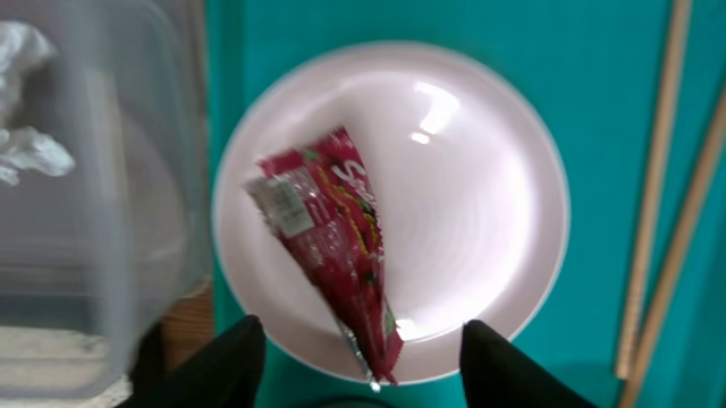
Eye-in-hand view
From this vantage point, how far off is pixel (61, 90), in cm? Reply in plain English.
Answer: In this image, the depth of pixel (61, 90) is roughly 20.4 centimetres.
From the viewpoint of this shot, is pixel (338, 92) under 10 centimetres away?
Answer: Nope
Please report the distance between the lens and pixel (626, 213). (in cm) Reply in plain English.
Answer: Seen from the camera, pixel (626, 213) lies at a depth of 20.6 centimetres.
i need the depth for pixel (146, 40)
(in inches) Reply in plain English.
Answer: Pixel (146, 40) has a depth from the camera of 7.6 inches.
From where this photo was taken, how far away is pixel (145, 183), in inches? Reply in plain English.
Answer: The camera sees pixel (145, 183) at a depth of 8.3 inches.
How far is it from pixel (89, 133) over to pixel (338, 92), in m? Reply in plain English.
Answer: Measured point to point, pixel (89, 133) and pixel (338, 92) are 0.147 metres apart.
